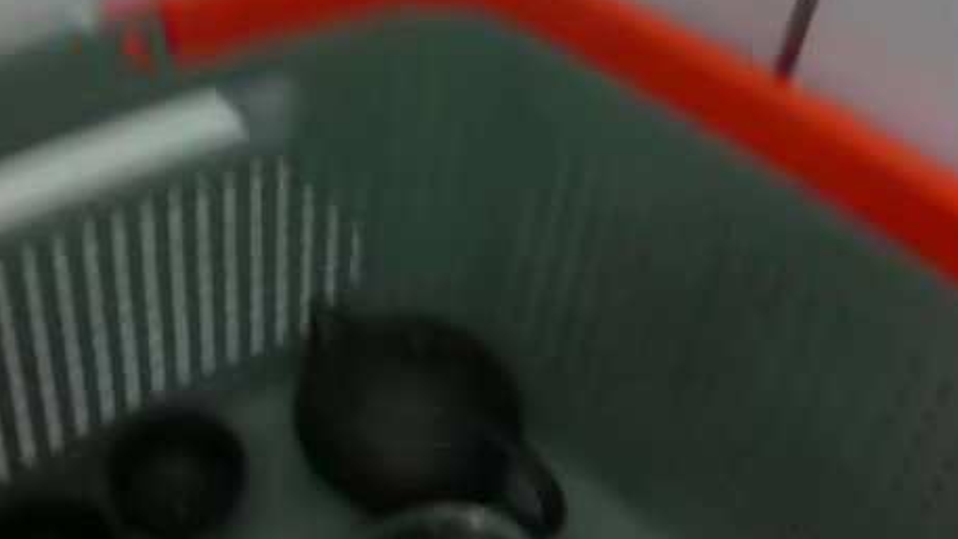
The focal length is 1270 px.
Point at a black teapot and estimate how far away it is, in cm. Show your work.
Pixel: (407, 407)
Endpoints: (295, 398), (521, 432)
Size in the image = sqrt((521 - 295)^2 + (432 - 398)^2) = 229 px
True size: about 8.3 cm
Depth = focal length * true size / size in the image = 1270 * 8.3 / 229 = 46.0 cm
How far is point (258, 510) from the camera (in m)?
0.444
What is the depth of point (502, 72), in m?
0.411
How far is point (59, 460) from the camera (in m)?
0.440
